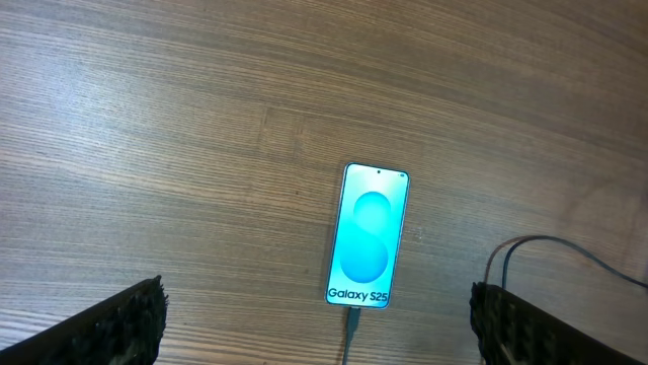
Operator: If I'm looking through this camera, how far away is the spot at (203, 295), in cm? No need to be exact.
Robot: 32 cm
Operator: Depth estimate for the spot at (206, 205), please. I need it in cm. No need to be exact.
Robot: 31 cm
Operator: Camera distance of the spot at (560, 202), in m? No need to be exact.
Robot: 0.40 m
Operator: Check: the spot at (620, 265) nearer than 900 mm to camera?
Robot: Yes
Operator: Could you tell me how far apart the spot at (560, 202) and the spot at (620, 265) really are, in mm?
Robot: 127 mm
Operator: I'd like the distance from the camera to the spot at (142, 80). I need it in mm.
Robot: 299 mm
